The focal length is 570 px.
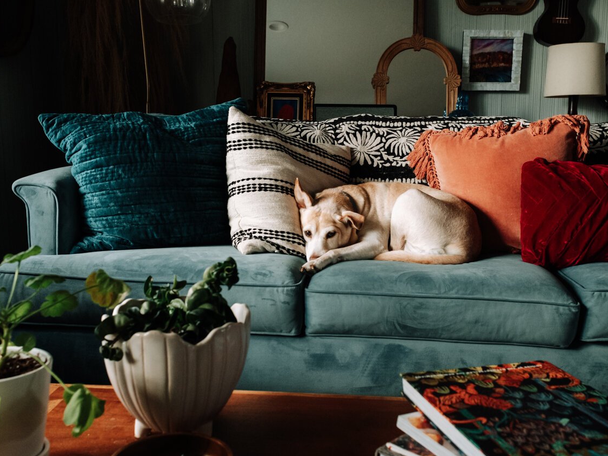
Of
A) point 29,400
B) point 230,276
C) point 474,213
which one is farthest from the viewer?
point 474,213

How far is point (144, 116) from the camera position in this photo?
80.1 inches

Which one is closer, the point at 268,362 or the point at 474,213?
the point at 268,362

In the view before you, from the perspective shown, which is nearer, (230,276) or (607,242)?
(230,276)

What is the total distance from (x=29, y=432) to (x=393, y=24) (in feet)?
11.8

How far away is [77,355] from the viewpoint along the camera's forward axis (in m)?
1.66

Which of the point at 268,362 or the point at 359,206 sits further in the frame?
the point at 359,206

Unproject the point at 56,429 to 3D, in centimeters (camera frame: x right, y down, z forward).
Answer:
(-37, 30, 86)

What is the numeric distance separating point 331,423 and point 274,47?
10.9ft

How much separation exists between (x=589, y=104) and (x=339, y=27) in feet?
5.91

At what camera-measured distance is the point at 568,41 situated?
3.75 m

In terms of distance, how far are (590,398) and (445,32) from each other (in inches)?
138

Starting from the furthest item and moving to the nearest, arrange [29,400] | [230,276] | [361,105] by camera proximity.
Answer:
1. [361,105]
2. [230,276]
3. [29,400]

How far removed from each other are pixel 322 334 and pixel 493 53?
2939 millimetres

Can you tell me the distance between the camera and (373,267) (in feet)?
5.48

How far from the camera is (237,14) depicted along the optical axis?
3898mm

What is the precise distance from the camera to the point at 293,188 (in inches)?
77.3

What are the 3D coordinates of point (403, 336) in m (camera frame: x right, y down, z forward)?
(0.28, 0.31, 1.58)

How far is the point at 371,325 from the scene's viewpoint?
1563mm

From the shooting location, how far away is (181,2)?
281cm

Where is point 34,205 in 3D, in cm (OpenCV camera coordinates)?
(-86, -7, 185)

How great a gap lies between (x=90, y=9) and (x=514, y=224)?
251 cm

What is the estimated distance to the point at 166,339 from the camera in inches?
28.8
